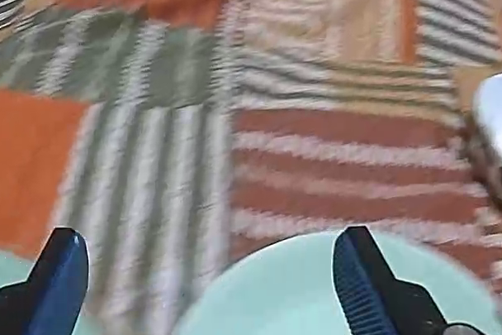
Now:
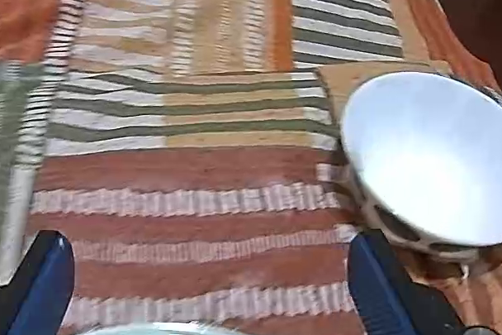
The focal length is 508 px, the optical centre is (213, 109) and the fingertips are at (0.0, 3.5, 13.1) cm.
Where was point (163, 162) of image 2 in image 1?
[336, 122]
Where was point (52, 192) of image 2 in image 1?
[248, 134]
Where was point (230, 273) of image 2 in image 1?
[397, 207]
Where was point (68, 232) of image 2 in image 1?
[264, 166]
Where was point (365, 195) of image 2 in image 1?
[492, 159]
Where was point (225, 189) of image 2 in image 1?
[387, 147]
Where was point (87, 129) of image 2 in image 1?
[268, 90]
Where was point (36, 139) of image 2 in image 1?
[225, 93]
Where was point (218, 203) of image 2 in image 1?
[382, 156]
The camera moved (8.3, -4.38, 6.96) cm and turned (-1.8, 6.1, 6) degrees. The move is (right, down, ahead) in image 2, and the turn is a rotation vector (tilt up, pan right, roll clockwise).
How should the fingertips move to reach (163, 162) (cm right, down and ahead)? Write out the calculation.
In image 1: (336, 122)
Lens distortion: small
Corrected for the turn = (336, 122) rotated by (1.8, -6.1, -6) degrees = (280, 96)
Disparity in x = 280 - 163 = 117 px
Pixels from centre = 280 - 213 = 67 px
Depth = (focal length · move right - pixels from centre · move ahead) / disparity = (508 · 8.3 - 67 · 6.96) / 117 = (4216.4 - 466.32) / 117 = 3750.08 / 117 = 32.1 cm
Right of the camera = (x - centre x) · depth / focal length = (163 - 213) · 32.1 / 508 = -3.2 cm
Down from the camera = (y - centre y) · depth / focal length = (162 - 109) · 32.1 / 508 = 3.3 cm
From the fingertips = (right, down, depth) - fingertips = (-3.2, 3.3, 32.1) - (0.0, 3.5, 13.1) = (-3.2, -0.2, 19.0) cm
Between the fingers? no
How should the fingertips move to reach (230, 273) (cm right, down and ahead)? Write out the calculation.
In image 1: (397, 207)
Lens distortion: too large to triangulate
Depth by eye ≈ 26.1 cm
Right of the camera ≈ 0.9 cm
Down from the camera ≈ 8.7 cm
From the fingertips = (right, down, depth) - fingertips = (0.9, 8.7, 26.1) - (0.0, 3.5, 13.1) = (0.9, 5.2, 13.0) cm
Between the fingers? no
